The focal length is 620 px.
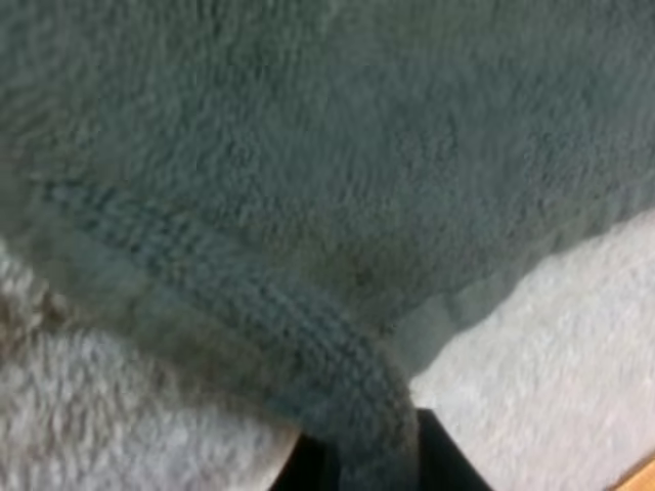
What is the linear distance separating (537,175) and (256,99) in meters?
0.06

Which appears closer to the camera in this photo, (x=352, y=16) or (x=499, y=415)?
(x=352, y=16)

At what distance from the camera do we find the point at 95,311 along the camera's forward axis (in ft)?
0.27

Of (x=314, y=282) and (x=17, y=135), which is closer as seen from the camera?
(x=17, y=135)

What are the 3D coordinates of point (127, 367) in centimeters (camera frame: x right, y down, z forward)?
(-3.1, 1.6, 8.9)

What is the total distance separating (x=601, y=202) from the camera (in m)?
0.13

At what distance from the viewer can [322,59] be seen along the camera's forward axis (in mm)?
87

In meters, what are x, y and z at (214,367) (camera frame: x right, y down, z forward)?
(-0.019, 0.017, 0.094)

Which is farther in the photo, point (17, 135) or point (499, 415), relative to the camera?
point (499, 415)

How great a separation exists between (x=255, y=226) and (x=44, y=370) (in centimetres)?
3.5

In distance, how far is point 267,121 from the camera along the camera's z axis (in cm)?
8.7

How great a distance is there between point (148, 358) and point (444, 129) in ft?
0.19

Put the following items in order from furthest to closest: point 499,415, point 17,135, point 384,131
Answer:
point 499,415 → point 384,131 → point 17,135

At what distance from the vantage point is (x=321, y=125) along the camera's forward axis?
9.2 cm

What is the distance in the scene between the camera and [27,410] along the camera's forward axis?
0.09m

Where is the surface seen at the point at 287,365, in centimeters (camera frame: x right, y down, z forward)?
(-0.8, 1.7, 9.5)

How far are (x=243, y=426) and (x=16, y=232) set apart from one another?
0.05 m

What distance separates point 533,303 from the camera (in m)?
0.14

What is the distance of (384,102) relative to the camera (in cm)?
9.5

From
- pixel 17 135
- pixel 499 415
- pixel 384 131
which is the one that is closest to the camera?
pixel 17 135

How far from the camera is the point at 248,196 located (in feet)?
0.30

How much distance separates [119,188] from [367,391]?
48 mm
